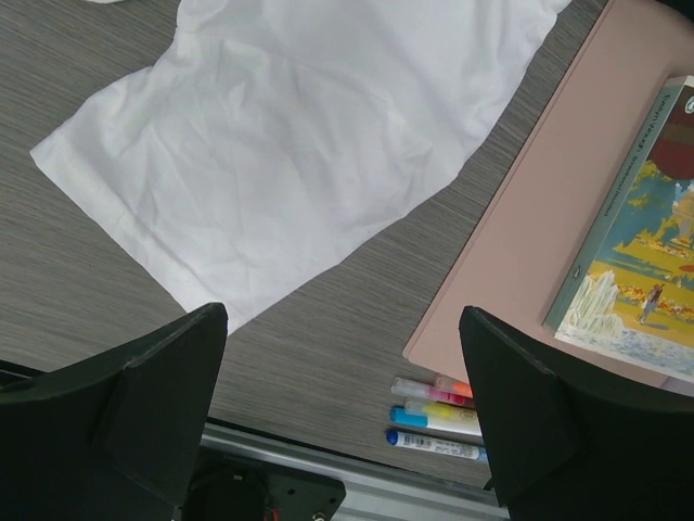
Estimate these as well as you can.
Measured horizontally, which side edge of the photo is a longer distance from the book: left or right? left
If the gripper was sweeping leftward in the camera view to line up with the book and stopped now, which describes its error, stopped short or overshot? overshot
